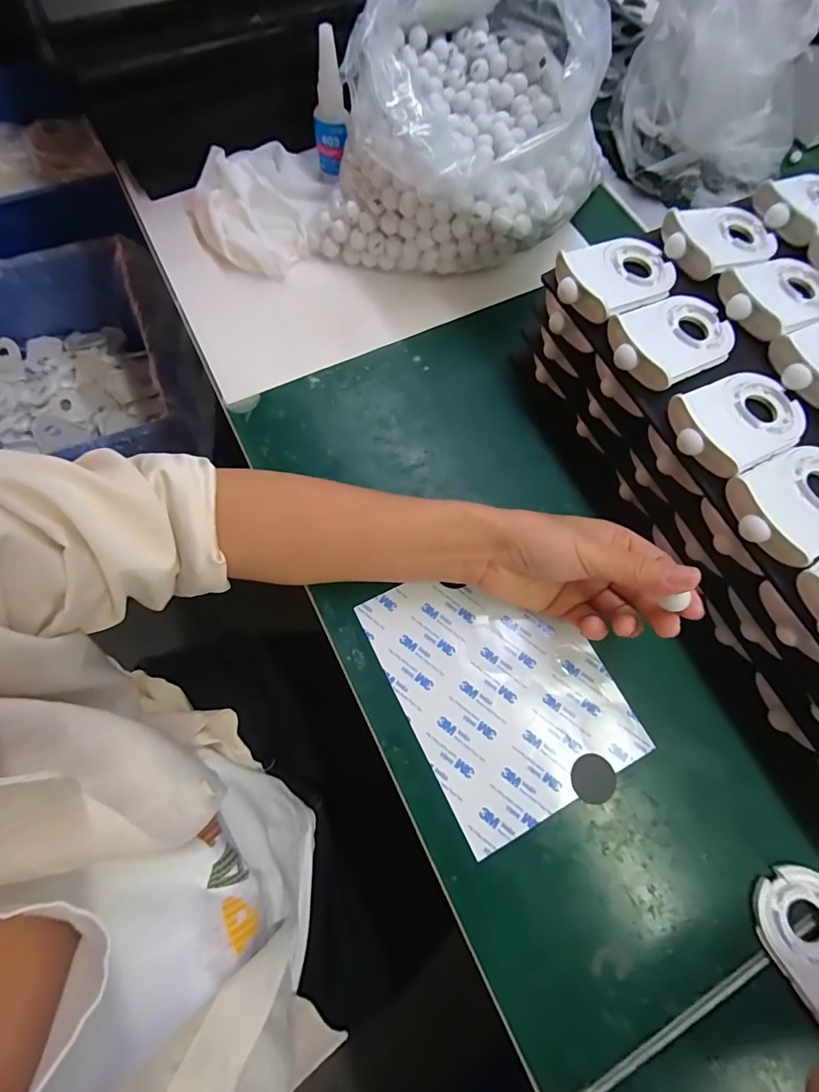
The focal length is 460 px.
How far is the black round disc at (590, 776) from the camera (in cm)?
29.9
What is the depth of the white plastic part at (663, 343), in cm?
30.5
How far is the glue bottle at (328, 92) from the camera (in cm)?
41.7
